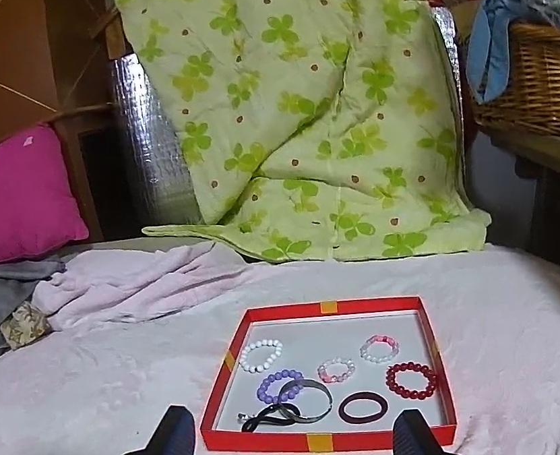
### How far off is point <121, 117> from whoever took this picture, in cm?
121.2 cm

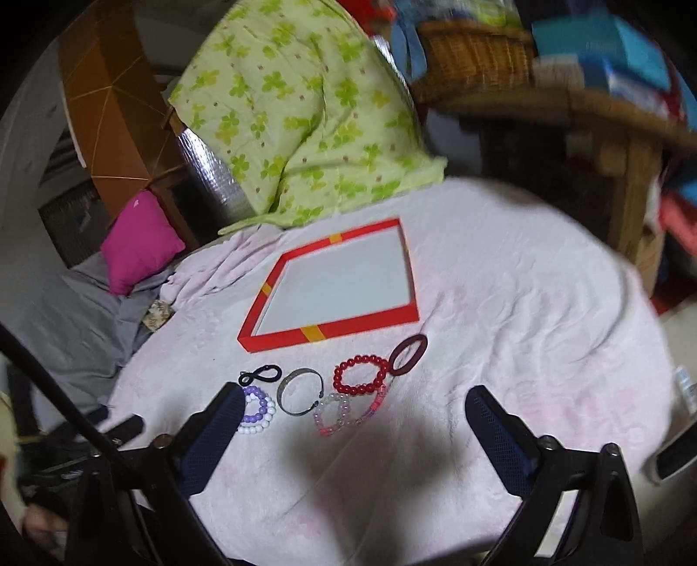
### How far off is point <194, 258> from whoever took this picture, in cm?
80.9 cm

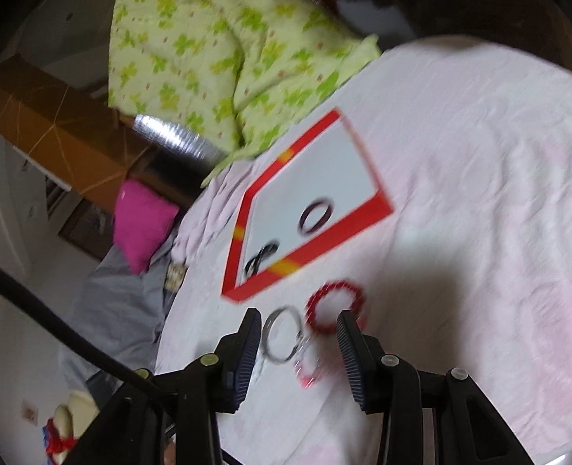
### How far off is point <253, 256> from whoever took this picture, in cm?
37.4 cm

